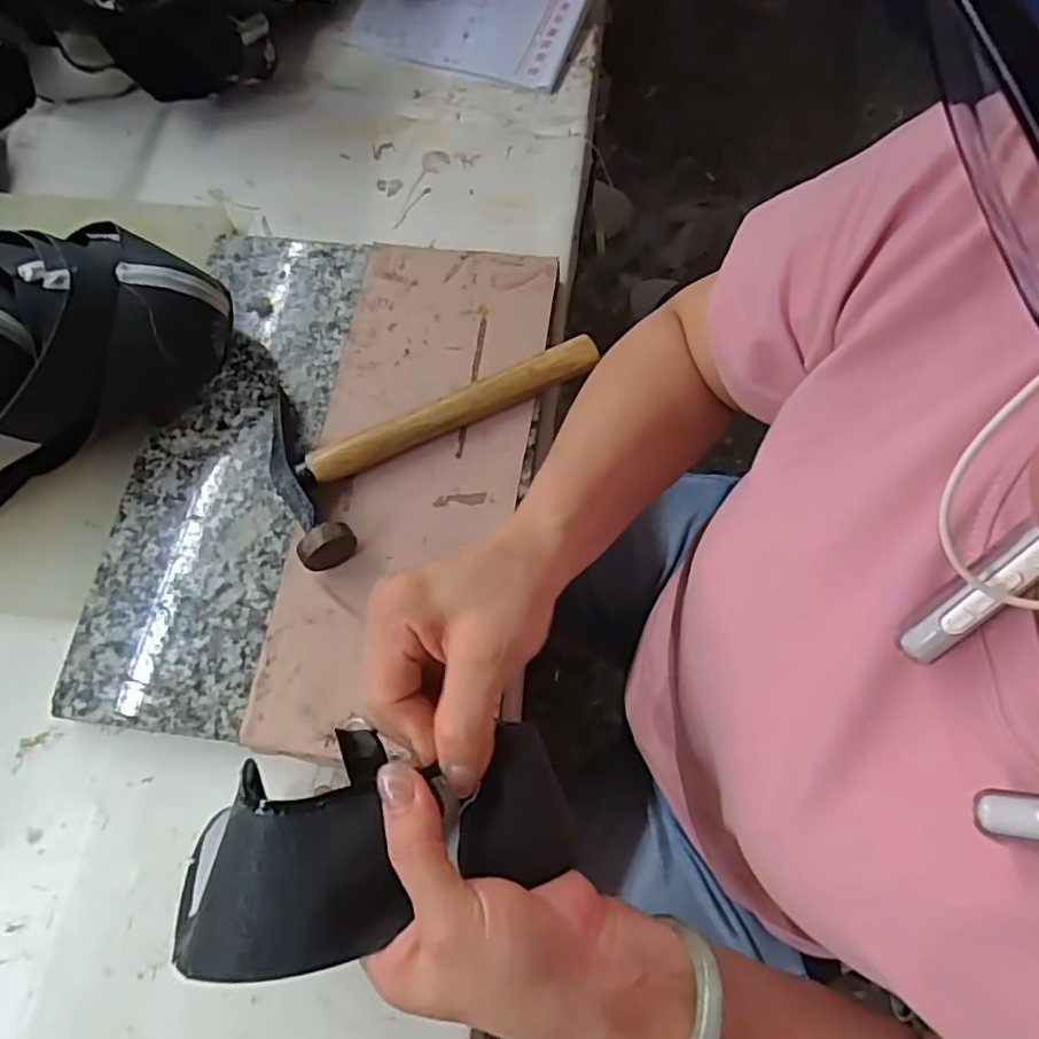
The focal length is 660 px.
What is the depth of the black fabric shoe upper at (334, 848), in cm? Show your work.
Edge pixels: (175, 934), (568, 805)
Physical size ≈ 16.7 cm
Size in the image = √((568 − 175)² + (934 − 805)²) = 414 px
Depth = focal length × physical size / size in the image = 660 × 16.7 / 414 = 26.6 cm
